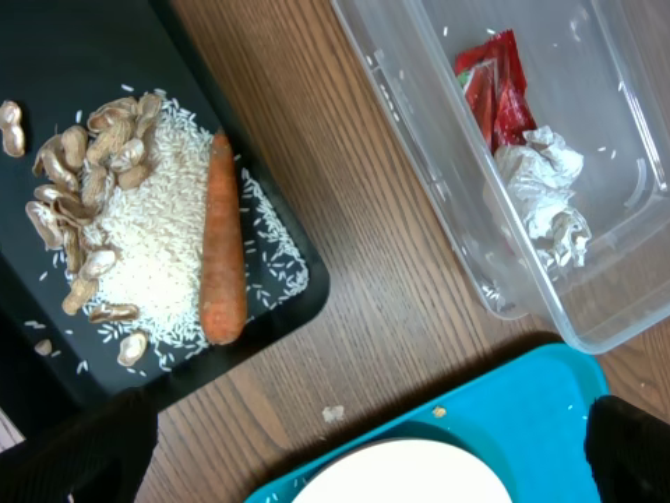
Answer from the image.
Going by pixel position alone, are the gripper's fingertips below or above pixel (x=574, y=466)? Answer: Above
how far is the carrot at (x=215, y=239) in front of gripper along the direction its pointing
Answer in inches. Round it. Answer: Roughly 7 inches
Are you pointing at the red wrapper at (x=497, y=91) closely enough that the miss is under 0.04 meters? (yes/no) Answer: No
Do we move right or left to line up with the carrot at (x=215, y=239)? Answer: Left
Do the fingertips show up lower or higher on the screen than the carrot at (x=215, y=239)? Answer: Lower
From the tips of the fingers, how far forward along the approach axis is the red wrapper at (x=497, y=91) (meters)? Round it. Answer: Roughly 0.24 meters
